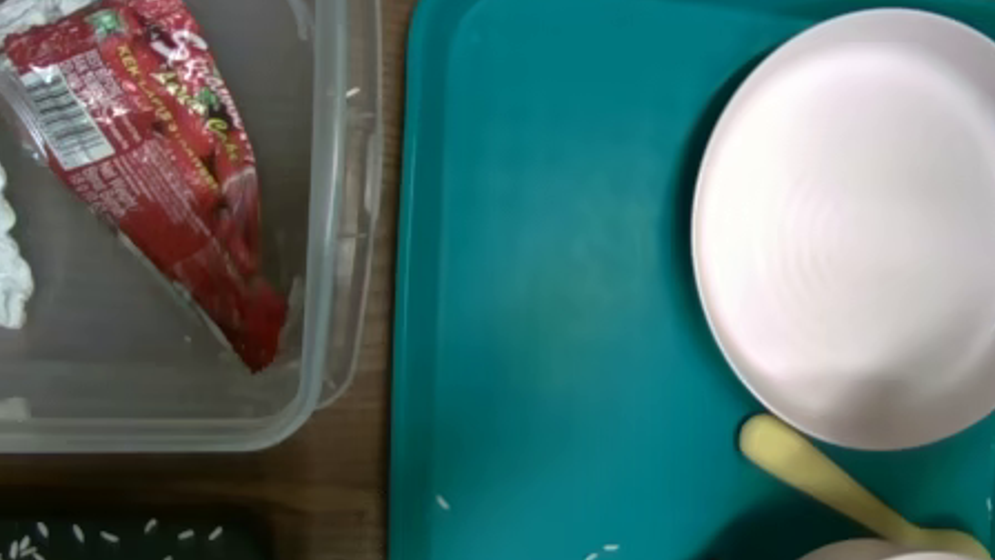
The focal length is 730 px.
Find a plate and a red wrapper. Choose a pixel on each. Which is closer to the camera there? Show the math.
Plate: pixel (887, 210), depth ≈ 32.6 cm
Red wrapper: pixel (143, 134), depth ≈ 25.2 cm
Comparison: 25.2 < 32.6
Answer: red wrapper
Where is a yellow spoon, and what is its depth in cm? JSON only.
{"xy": [774, 443], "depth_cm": 31.7}
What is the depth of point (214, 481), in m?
0.287
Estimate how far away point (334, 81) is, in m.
0.185
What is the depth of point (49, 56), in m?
0.238
